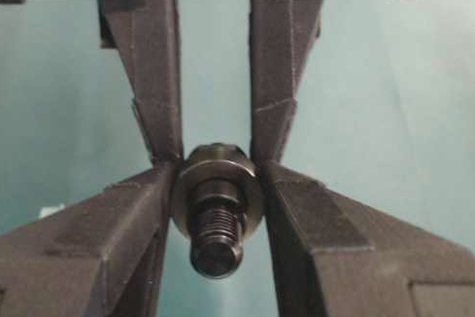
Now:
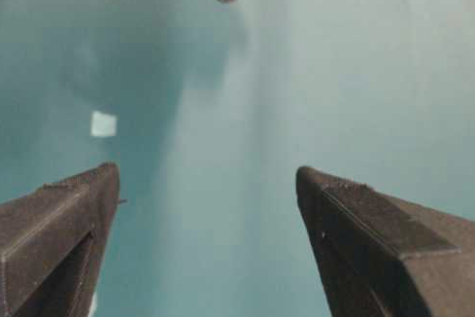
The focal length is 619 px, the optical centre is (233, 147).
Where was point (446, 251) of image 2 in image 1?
on the gripper
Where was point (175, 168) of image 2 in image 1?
out of view
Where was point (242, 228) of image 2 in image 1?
out of view
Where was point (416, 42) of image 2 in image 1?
hidden
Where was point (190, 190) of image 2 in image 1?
out of view
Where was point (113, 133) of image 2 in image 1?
out of view
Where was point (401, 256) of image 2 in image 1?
on the gripper
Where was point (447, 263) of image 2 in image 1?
on the gripper
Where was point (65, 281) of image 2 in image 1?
on the gripper
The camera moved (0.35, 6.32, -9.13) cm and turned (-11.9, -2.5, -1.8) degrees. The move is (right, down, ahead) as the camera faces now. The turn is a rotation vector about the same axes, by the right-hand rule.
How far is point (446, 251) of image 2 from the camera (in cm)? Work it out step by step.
Same point in image 1: it moves with the camera, so can't triangulate
Depth ≈ 8.5 cm
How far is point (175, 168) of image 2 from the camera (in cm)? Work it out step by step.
Same point in image 1: out of view, so can't triangulate
Depth ≈ 32.3 cm
